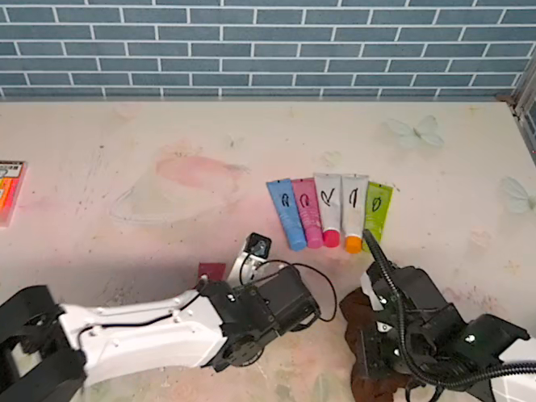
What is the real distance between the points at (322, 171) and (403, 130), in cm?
21.2
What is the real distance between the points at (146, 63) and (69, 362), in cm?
81.6
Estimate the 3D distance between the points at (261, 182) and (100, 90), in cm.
41.1
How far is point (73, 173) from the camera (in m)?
1.11
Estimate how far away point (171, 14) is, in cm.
110.7
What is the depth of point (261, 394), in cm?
85.7
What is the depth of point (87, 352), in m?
0.48
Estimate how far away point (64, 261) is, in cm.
100.8
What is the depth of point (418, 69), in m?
1.22
